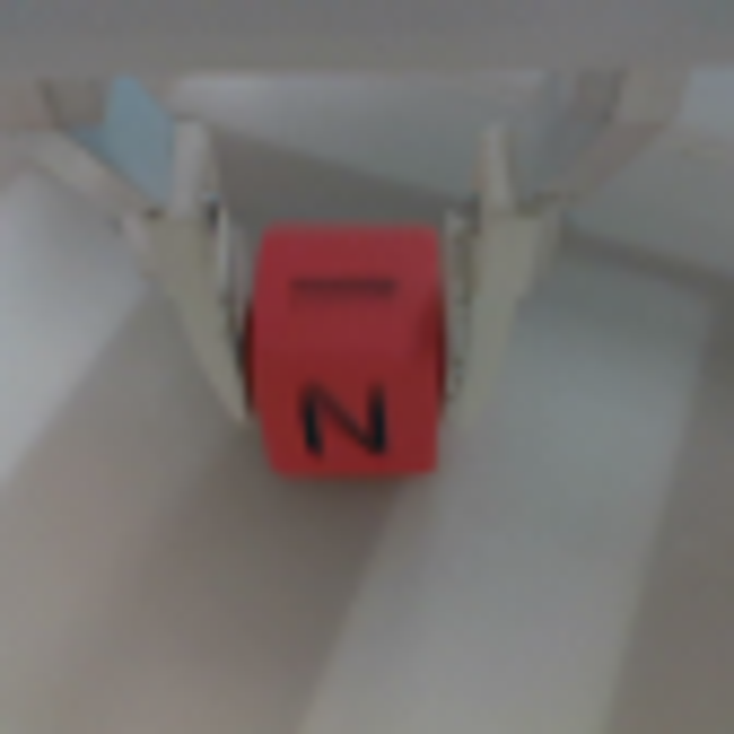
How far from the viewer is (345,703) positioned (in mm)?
171

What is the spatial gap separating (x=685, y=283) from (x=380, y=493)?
91 millimetres

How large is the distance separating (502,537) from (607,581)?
2.2 centimetres

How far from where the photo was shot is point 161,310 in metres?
0.219

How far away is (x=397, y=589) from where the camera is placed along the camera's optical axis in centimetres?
18.3

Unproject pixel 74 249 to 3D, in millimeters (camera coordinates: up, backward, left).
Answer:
(30, -229, 75)

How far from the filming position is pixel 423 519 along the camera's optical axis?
0.191m

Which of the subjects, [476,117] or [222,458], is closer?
[222,458]

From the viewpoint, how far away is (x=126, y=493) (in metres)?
0.194

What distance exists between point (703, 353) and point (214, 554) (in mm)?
118

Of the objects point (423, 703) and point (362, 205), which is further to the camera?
point (362, 205)

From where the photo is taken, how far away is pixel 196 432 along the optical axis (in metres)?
0.201

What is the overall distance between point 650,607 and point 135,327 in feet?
0.421

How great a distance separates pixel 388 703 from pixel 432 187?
0.126m

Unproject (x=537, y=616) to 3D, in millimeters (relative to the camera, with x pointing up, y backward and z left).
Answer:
(-49, -181, -32)

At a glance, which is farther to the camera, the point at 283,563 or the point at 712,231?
the point at 712,231

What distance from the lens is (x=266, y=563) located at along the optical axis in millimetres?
186

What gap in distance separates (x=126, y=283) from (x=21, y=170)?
0.163ft

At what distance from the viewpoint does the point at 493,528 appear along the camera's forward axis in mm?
190

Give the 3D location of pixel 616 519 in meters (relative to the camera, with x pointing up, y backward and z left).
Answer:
(-0.031, -0.191, -0.050)

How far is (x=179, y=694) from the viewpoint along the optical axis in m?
0.172
